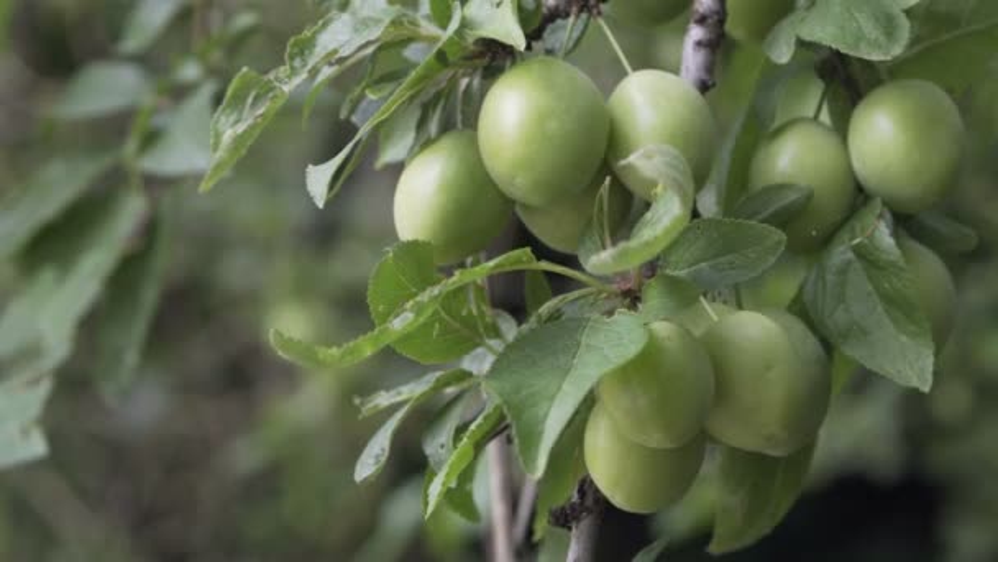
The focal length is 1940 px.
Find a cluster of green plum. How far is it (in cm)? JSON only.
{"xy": [775, 344], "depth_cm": 48.8}
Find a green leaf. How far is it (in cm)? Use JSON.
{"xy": [396, 321], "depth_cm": 47.3}
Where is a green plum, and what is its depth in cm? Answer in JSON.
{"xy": [767, 382], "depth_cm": 48.6}
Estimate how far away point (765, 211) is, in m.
0.516
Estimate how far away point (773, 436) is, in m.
0.489
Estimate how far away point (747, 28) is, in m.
0.566
